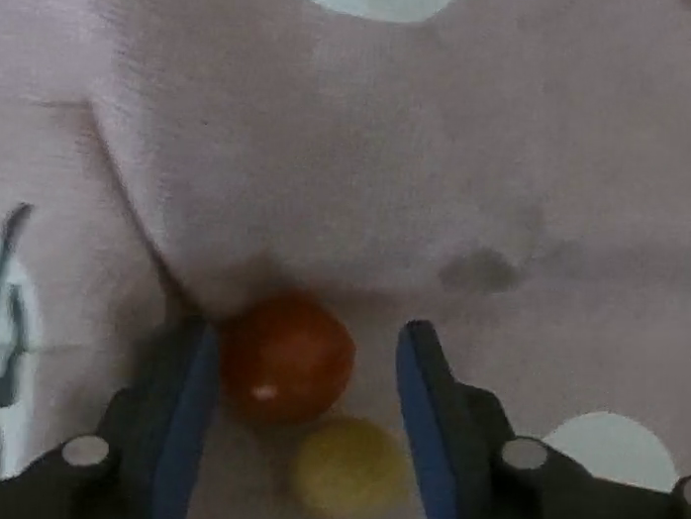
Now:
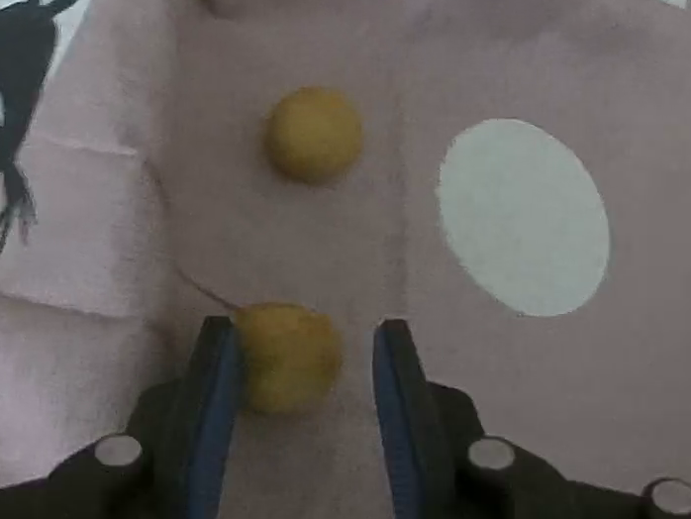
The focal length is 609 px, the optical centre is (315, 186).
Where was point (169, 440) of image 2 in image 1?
on the gripper
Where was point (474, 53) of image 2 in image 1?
[560, 334]
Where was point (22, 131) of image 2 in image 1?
out of view
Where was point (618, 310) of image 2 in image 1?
out of view
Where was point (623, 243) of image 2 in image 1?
out of view
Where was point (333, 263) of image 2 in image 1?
out of view
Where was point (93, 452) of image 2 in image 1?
on the gripper
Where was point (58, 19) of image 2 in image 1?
out of view
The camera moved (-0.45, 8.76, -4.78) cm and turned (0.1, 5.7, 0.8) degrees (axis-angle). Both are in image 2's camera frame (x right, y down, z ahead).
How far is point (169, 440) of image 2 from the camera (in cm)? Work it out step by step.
Same point in image 1: it moves with the camera, so can't triangulate
Estimated depth ≈ 8.0 cm
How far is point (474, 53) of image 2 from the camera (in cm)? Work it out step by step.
Same point in image 1: (560, 334)
Lens distortion: too large to triangulate
Estimated depth ≈ 20.8 cm
